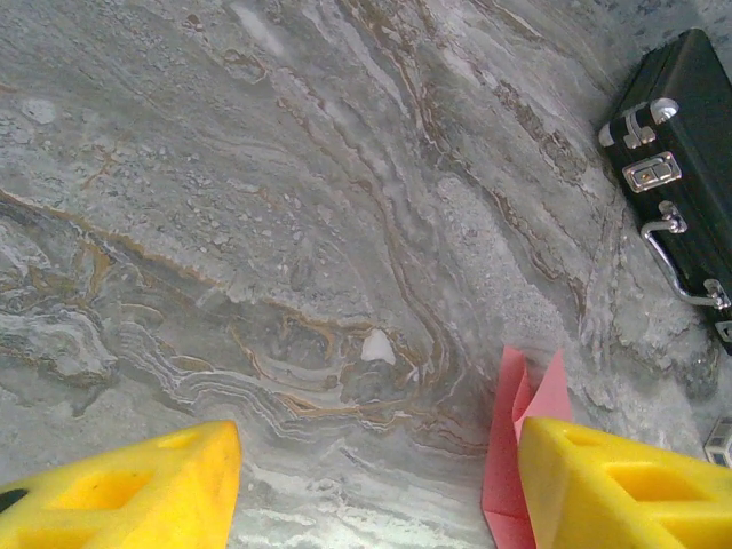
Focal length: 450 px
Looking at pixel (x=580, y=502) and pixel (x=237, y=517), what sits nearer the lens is pixel (x=580, y=502).
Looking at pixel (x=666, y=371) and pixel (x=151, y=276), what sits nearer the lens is pixel (x=151, y=276).
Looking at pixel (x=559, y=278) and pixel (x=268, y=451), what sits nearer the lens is pixel (x=268, y=451).
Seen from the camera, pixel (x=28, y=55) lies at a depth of 17.4 cm.
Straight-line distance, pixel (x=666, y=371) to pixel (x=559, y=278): 16.7 cm.
